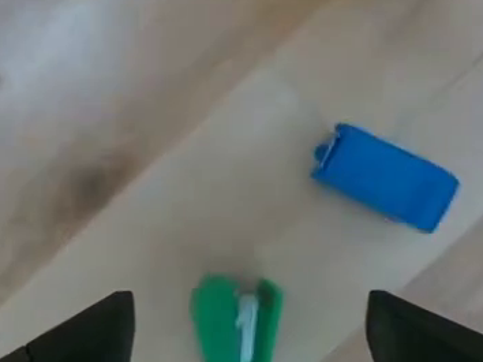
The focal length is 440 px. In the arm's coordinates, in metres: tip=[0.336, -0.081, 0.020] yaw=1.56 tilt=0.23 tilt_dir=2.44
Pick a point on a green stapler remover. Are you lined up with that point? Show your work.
Green stapler remover: pixel (236, 340)
Where the gripper would land: (236, 285)
Gap right in the picture ≈ -0.001 m
Gap up in the picture ≈ -0.015 m
Picture right, in the arm's axes = (cos(yaw), sin(yaw)) = (cos(1.56), sin(1.56)) = (0.011, 1.000)
Picture up, in the arm's axes = (-sin(yaw), cos(yaw)) = (-1.000, 0.011)
Move = gap right · picture right + gap up · picture up = -0.001 · (0.011, 1.000) + (-0.015) · (-1.000, 0.011) = (0.015, -0.001) m
Target = tip + move = (0.336, -0.081) + (0.015, -0.001) = (0.351, -0.082) m
Length of the move = √(0.015² + (-0.001)²) = 0.015 m
Lined up (within 0.02 m)? 0.015 < 0.02, so yes
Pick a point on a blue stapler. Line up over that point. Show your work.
Blue stapler: pixel (386, 176)
Where the gripper would land: (236, 285)
Gap right in the picture ≈ 0.040 m
Gap up in the picture ≈ 0.031 m
Picture right, in the arm's axes = (cos(yaw), sin(yaw)) = (cos(1.56), sin(1.56)) = (0.011, 1.000)
Picture up, in the arm's axes = (-sin(yaw), cos(yaw)) = (-1.000, 0.011)
Move = gap right · picture right + gap up · picture up = 0.040 · (0.011, 1.000) + 0.031 · (-1.000, 0.011) = (-0.031, 0.040) m
Target = tip + move = (0.336, -0.081) + (-0.031, 0.040) = (0.305, -0.041) m
Length of the move = √((-0.031)² + 0.040²) = 0.051 m
Already lined up (within 0.02 m)? 0.051 ≥ 0.02, so no
